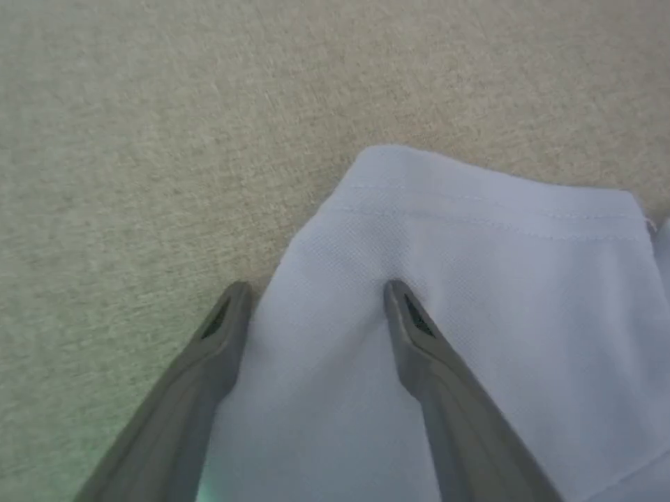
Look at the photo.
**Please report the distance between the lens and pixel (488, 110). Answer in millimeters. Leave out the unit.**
127

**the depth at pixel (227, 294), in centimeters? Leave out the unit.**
9.2

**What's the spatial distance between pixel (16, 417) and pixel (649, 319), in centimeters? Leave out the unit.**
19.4

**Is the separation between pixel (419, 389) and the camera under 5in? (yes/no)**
yes

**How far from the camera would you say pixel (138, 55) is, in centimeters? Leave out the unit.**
11.4

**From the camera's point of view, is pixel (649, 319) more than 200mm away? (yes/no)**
no

